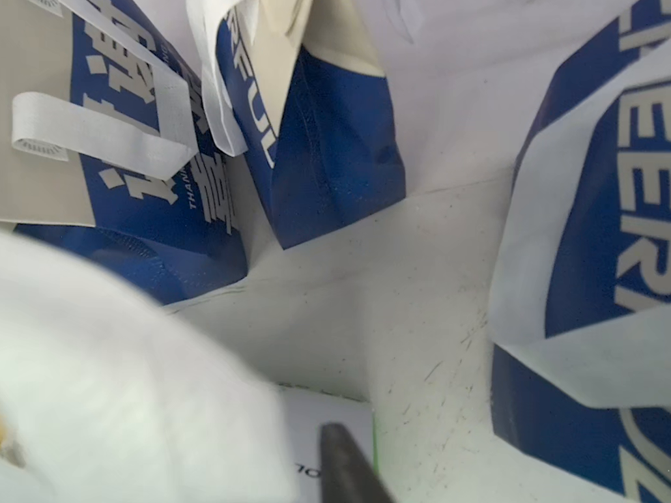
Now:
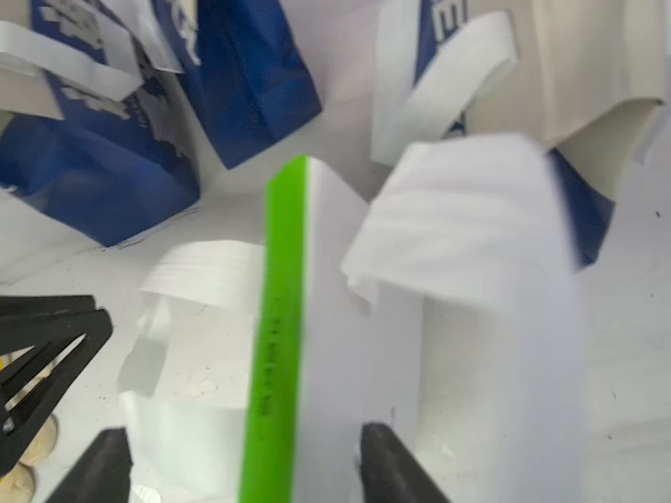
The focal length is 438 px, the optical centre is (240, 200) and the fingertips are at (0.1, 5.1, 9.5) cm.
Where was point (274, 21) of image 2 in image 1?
[378, 122]
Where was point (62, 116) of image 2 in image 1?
[93, 219]
